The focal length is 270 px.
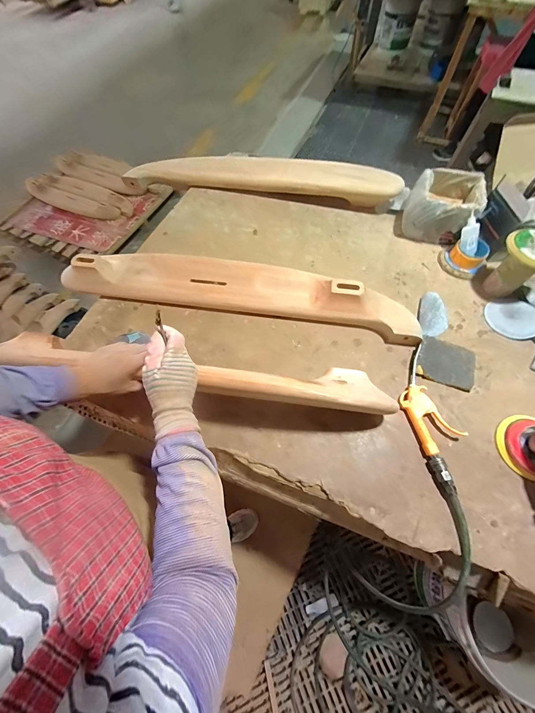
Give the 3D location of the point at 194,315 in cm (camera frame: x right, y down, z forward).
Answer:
(-18.3, -10.2, 67.6)

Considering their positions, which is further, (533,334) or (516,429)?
(533,334)

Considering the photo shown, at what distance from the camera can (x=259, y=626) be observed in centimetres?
100.9

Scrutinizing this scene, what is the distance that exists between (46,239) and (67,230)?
13.7 centimetres

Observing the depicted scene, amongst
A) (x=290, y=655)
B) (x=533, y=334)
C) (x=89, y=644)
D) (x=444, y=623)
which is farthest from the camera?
(x=290, y=655)

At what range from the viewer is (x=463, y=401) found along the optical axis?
559 mm

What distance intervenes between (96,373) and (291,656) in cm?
125.4

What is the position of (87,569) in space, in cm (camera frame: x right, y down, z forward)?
(-11.8, 14.0, 17.8)

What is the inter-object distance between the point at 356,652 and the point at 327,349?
1171 mm

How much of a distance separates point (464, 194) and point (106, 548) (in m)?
1.016

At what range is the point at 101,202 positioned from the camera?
1792mm

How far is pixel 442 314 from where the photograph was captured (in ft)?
2.074

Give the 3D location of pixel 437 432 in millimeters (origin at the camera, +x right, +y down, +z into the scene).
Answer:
(338, 152, 538)

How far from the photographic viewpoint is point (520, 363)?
1.919ft

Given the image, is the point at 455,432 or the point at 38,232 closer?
the point at 455,432

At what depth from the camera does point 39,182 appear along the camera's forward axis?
181.1 cm

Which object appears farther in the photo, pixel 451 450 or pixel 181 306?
pixel 181 306

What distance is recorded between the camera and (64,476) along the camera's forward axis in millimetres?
234

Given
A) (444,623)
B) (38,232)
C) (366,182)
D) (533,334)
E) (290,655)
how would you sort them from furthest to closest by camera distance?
(38,232)
(290,655)
(444,623)
(366,182)
(533,334)

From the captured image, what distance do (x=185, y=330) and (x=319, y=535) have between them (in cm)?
102.1

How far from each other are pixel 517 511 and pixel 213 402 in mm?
593

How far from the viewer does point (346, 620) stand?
3.385 feet

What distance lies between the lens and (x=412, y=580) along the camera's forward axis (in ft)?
3.489
